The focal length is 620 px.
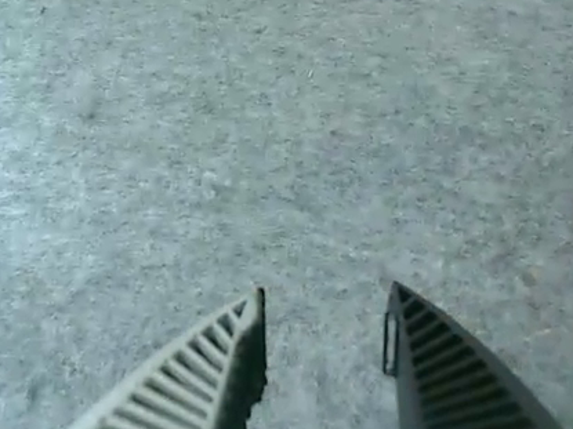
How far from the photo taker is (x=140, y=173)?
297 millimetres

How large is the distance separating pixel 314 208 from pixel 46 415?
131 mm

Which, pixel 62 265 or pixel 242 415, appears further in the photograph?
pixel 62 265

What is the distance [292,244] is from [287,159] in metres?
0.050

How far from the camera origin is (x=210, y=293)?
25.5 centimetres

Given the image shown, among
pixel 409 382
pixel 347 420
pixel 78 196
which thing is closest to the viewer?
pixel 409 382

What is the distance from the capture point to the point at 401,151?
0.974ft

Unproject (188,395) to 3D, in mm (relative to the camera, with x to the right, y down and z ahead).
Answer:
(-15, 28, 98)

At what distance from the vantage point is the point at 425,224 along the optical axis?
10.63 inches

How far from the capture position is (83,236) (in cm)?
27.7

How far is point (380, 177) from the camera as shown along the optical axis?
0.287 m

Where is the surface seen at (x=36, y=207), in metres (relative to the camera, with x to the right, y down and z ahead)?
(-0.111, -0.003, 0.289)

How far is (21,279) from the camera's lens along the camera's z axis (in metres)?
0.266

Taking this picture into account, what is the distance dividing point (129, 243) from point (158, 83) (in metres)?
0.102

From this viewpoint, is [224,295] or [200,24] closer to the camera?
[224,295]

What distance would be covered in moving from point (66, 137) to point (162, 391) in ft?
0.790

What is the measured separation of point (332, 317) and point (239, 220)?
6.3cm

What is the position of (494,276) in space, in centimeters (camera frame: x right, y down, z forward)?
(8.6, 2.6, 25.3)

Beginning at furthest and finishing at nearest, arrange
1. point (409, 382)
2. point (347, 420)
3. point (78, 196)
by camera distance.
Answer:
1. point (78, 196)
2. point (347, 420)
3. point (409, 382)

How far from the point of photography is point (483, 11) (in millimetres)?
359

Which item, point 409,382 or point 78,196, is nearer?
point 409,382

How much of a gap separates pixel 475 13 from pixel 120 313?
0.850 feet

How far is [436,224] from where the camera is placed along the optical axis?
0.885 ft
